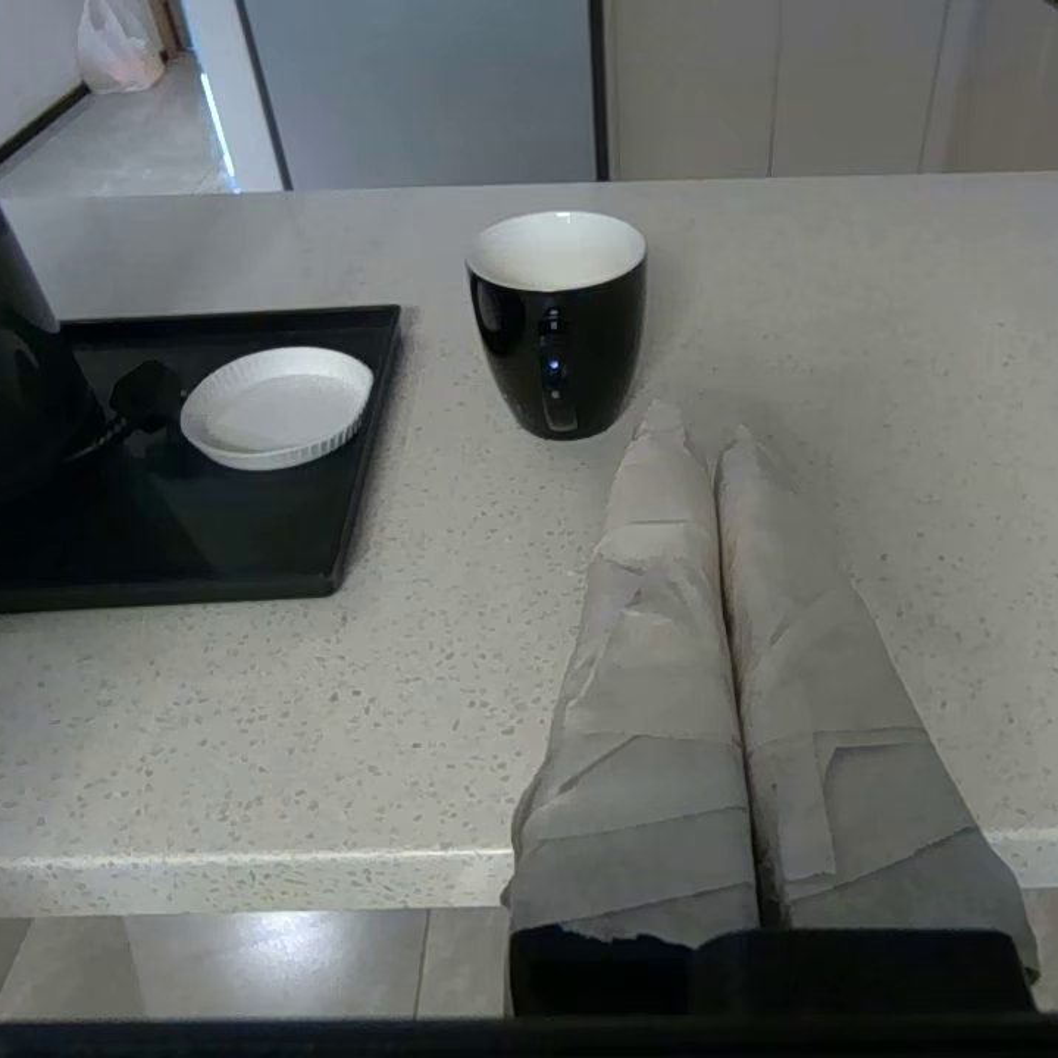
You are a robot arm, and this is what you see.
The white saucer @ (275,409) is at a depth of 519mm.
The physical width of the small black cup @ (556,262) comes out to 78mm.
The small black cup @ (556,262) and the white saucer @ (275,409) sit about 174mm from each other.
